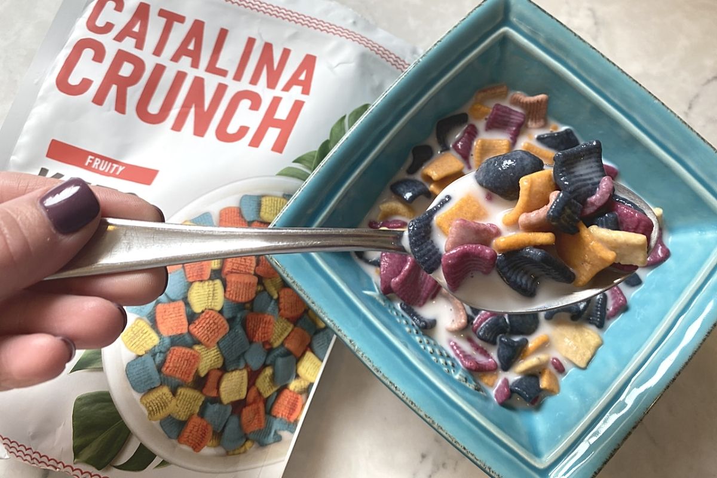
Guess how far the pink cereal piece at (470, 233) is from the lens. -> 8.3 inches.
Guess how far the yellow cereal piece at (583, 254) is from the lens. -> 8.3 inches.
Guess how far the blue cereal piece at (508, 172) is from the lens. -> 8.6 inches.
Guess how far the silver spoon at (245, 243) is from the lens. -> 7.9 inches.
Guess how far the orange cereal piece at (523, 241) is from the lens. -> 8.1 inches.
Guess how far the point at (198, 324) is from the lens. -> 10.3 inches.
